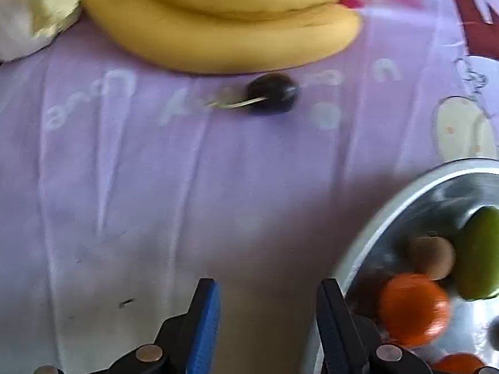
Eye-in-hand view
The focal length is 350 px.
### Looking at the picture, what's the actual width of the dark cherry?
roughly 2.8 centimetres

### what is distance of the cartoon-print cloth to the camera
roughly 15.7 centimetres

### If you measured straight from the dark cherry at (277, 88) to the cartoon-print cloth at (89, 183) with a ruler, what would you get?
roughly 10.5 centimetres

